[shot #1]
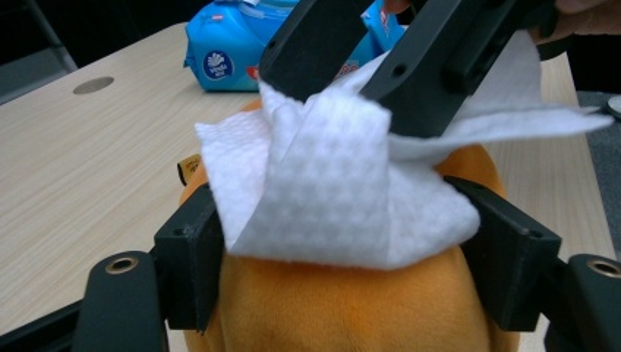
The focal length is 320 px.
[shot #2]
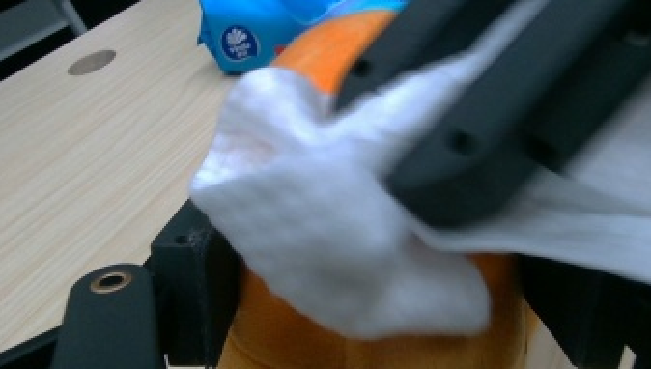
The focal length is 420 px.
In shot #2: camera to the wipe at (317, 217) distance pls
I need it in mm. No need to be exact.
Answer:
58 mm
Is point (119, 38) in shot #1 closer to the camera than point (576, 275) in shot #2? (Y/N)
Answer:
N
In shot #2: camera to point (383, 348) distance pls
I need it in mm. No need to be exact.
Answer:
82 mm
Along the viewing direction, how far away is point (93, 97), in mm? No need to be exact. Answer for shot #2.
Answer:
379 mm
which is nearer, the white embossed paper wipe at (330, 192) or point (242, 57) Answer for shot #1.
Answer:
the white embossed paper wipe at (330, 192)
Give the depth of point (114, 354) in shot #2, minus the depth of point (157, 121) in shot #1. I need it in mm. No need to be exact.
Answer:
-248 mm
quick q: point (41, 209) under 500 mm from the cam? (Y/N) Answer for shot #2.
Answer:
Y
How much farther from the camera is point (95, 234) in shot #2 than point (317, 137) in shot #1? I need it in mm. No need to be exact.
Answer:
182 mm
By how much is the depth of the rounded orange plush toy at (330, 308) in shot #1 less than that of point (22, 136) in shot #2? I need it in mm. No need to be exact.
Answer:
292 mm
